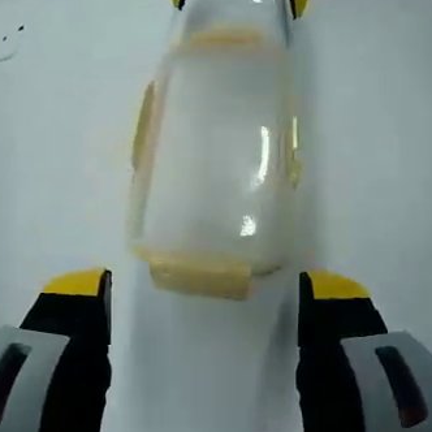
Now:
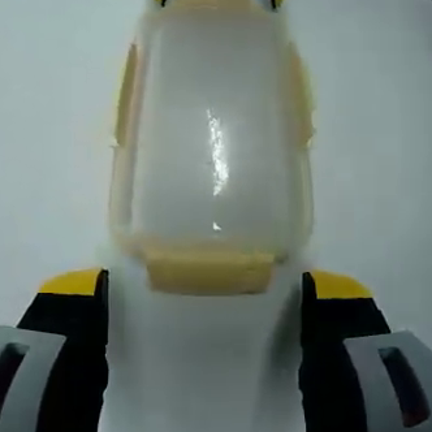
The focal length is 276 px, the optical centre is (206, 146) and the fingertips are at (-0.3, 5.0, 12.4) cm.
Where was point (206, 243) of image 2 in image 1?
[204, 254]
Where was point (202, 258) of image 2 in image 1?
[198, 266]
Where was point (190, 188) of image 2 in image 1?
[196, 205]
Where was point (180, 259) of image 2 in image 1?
[179, 266]
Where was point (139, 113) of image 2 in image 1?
[156, 141]
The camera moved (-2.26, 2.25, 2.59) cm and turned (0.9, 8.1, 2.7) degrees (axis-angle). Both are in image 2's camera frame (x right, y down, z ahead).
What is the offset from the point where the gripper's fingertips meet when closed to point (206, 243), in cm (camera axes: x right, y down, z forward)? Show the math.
In image 1: (204, 254)
Lens distortion: small
With the camera's turn undone = (204, 254) rotated by (-0.9, -8.1, -2.7) degrees = (170, 261)
Disparity in x = 170 − 206 = -36 px
Pixels from centre = 170 − 206 = -36 px
Depth = (focal length × move right − pixels from centre × move ahead) ÷ disparity = (276 × (-2.26) − (-36) × 2.59) ÷ (-36) = (-623.76 − (-93.24)) ÷ (-36) = -530.52 ÷ (-36) = 14.7 cm
Right of the camera ≈ 0.0 cm
Down from the camera ≈ 5.4 cm
Offset = (right, down, depth) − fingertips = (0.0, 5.4, 14.7) − (-0.3, 5.0, 12.4) = (0.3, 0.4, 2.3) cm
Would closing now pinch that exact spot? no
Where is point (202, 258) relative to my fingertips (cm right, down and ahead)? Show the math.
In image 1: (198, 266)
Lens distortion: small
With the camera's turn undone = (198, 266) rotated by (-0.9, -8.1, -2.7) degrees = (164, 274)
Disparity in x = 164 − 202 = -38 px
Pixels from centre = 164 − 206 = -42 px
Depth = (focal length × move right − pixels from centre × move ahead) ÷ disparity = (276 × (-2.26) − (-42) × 2.59) ÷ (-38) = (-623.76 − (-108.78)) ÷ (-38) = -514.98 ÷ (-38) = 13.6 cm
Right of the camera ≈ -0.2 cm
Down from the camera ≈ 5.9 cm
Offset = (right, down, depth) − fingertips = (-0.2, 5.9, 13.6) − (-0.3, 5.0, 12.4) = (0.1, 0.9, 1.2) cm
Would closing now pinch that exact spot? maybe
